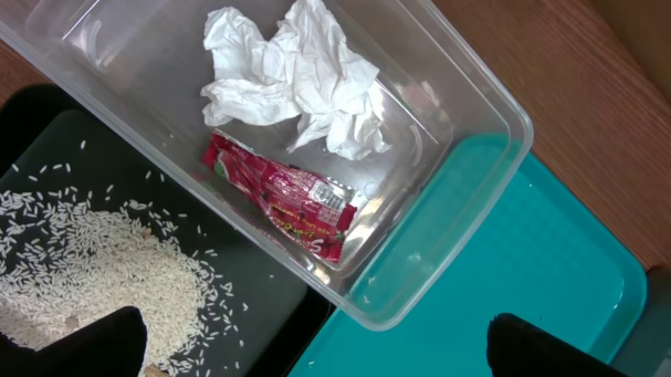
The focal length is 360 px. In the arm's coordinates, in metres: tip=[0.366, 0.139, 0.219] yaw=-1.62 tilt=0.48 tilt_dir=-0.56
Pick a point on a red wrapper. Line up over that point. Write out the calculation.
Red wrapper: pixel (299, 197)
Where the gripper would land: (265, 245)
Error right in the picture ≈ 0.036 m
Error up in the picture ≈ 0.027 m
Picture right, in the arm's axes = (cos(yaw), sin(yaw)) = (cos(-1.62), sin(-1.62)) = (-0.049, -0.999)
Picture up, in the arm's axes = (-sin(yaw), cos(yaw)) = (0.999, -0.049)
Move = error right × picture right + error up × picture up = 0.036 × (-0.049, -0.999) + 0.027 × (0.999, -0.049) = (0.025, -0.037) m
Goal = tip + move = (0.366, 0.139) + (0.025, -0.037) = (0.391, 0.102) m
Distance to move = √(0.025² + (-0.037)²) = 0.045 m
Lined up before moving (within 0.02 m)? 0.045 ≥ 0.02, so no
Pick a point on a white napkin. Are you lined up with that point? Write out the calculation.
White napkin: pixel (293, 75)
Where the gripper would land: (265, 245)
Error right in the picture ≈ 0.023 m
Error up in the picture ≈ 0.116 m
Picture right, in the arm's axes = (cos(yaw), sin(yaw)) = (cos(-1.62), sin(-1.62)) = (-0.049, -0.999)
Picture up, in the arm's axes = (-sin(yaw), cos(yaw)) = (0.999, -0.049)
Move = error right × picture right + error up × picture up = 0.023 × (-0.049, -0.999) + 0.116 × (0.999, -0.049) = (0.115, -0.029) m
Goal = tip + move = (0.366, 0.139) + (0.115, -0.029) = (0.481, 0.110) m
Distance to move = √(0.115² + (-0.029)²) = 0.119 m
Lined up (within 0.02 m)? 0.119 ≥ 0.02, so no
